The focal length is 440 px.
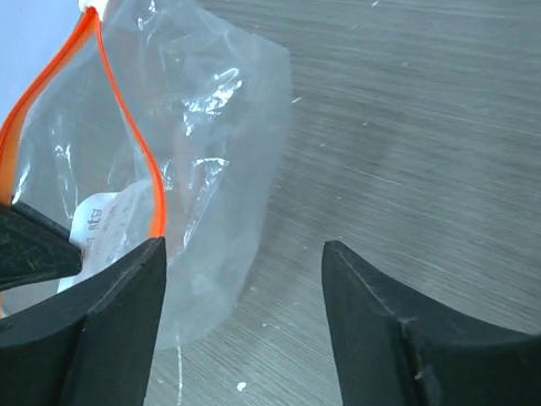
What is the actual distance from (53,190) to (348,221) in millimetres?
245

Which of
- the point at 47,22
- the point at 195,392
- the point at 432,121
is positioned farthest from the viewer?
the point at 47,22

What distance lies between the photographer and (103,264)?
0.730 ft

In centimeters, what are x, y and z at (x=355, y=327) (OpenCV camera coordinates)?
(2.0, 3.0, 10.6)

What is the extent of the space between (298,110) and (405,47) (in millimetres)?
111

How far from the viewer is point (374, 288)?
100mm

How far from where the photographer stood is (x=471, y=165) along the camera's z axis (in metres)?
0.344

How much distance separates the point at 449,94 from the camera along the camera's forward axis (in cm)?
36.4

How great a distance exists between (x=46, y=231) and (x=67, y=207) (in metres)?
0.015

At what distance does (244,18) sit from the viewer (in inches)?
19.41

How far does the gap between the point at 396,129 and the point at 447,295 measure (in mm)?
143

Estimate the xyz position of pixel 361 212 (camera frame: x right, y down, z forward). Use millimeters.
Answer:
(77, 8, 375)

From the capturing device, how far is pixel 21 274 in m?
0.201

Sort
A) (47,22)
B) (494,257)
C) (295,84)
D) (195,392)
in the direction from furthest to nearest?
(47,22), (295,84), (195,392), (494,257)

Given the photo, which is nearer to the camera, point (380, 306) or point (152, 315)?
point (380, 306)

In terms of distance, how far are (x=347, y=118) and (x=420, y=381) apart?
1.164ft

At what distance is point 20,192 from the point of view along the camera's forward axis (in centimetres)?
19.5

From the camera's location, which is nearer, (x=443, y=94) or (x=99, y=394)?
(x=99, y=394)

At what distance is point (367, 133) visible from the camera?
0.390 m

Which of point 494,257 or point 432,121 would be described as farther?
point 432,121

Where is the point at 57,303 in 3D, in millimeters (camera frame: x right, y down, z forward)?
(-44, 21, 88)

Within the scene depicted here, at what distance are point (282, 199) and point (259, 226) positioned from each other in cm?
3.4

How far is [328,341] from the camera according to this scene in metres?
0.361
